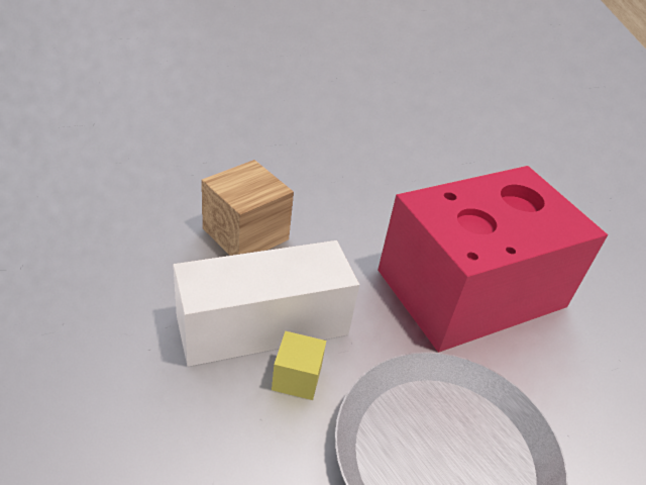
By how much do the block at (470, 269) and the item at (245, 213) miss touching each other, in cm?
8

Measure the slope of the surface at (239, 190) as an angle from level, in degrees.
0

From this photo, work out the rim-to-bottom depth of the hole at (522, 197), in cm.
1

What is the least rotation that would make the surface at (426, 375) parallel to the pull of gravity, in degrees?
49

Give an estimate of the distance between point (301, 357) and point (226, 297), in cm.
6

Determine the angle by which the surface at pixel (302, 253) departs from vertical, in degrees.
90

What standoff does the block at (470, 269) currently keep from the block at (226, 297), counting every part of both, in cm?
5

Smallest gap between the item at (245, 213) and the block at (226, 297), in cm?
4

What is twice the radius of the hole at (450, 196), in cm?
1

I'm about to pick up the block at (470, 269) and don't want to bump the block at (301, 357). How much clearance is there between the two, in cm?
8

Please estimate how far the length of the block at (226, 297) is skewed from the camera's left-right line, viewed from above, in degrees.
19

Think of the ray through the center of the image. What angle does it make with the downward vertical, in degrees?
48

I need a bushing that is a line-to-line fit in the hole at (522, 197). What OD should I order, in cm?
3

